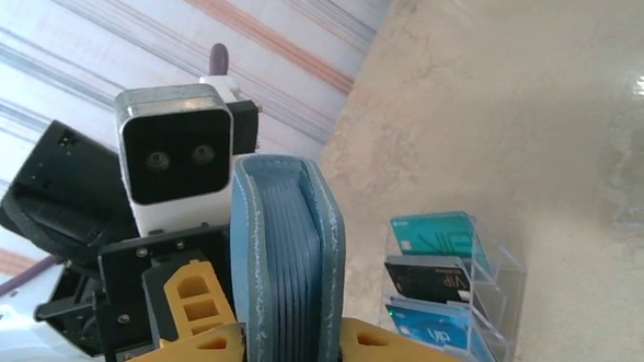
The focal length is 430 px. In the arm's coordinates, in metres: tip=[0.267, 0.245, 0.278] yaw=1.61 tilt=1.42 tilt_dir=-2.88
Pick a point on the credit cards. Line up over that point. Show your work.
Credit cards: at (430, 280)
Spot straight below the gripper: below the image
Offset right in the image ≈ -0.111 m
Offset up in the image ≈ 0.164 m
Image right, in the arm's axes = (cos(yaw), sin(yaw)) = (cos(1.61), sin(1.61)) = (-0.039, 0.999)
Image up, in the arm's axes = (-sin(yaw), cos(yaw)) = (-0.999, -0.039)
Move = offset right × image right + offset up × image up = -0.111 × (-0.039, 0.999) + 0.164 × (-0.999, -0.039) = (-0.160, -0.117) m
Target = tip + move = (0.267, 0.245) + (-0.160, -0.117) = (0.107, 0.128) m
Distance to move = √((-0.160)² + (-0.117)²) = 0.198 m
Lined up before the move (within 0.02 m)? 0.198 ≥ 0.02, so no
